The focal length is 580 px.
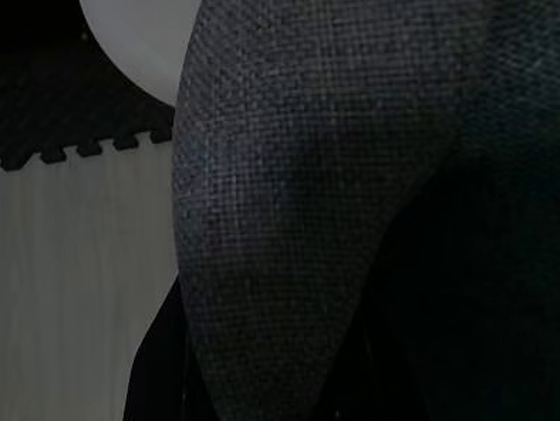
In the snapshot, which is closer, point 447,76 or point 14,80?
point 447,76

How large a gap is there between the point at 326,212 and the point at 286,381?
19 millimetres

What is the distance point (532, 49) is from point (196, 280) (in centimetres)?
4.7

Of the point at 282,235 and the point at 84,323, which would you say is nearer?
the point at 282,235

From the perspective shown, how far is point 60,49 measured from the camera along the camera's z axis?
0.83 metres

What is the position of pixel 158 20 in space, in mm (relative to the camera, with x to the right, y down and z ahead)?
(-86, -134, 392)

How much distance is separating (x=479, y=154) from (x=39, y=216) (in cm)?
80.8

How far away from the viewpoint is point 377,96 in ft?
0.20

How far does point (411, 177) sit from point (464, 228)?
0.02m

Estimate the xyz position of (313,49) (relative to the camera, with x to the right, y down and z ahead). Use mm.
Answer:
(3, -17, 61)

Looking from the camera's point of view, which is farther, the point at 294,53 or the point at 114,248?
the point at 114,248

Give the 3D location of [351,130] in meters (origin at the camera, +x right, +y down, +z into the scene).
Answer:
(0.007, -0.009, 0.062)

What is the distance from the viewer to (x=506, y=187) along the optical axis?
0.08 metres

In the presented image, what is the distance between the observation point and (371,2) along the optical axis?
6.1cm

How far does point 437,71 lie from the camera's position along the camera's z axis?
6.2 centimetres

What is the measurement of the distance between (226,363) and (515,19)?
0.05m

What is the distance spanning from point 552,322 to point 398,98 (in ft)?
0.16

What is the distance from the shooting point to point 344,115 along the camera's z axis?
0.202 feet

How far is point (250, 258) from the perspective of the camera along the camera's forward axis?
0.06m

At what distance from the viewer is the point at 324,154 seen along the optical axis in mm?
62

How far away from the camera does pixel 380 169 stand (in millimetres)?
64
